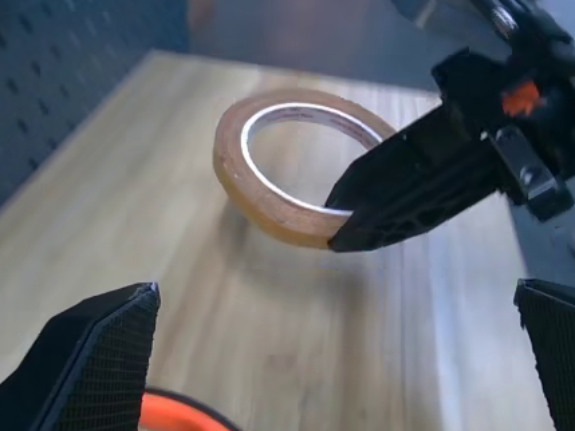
How far does the camera sit from the surface at column 252, row 210?

23.4cm

Compute the depth of the surface at column 568, row 126 in camera coordinates.

17.5cm

Estimate the distance between the camera and the surface at column 554, row 366.

8.9cm

Pick the farther one: the surface at column 149, row 319 or the surface at column 15, row 82.

The surface at column 15, row 82

How far is the surface at column 440, row 205 from where the picture was taken?

20.5cm

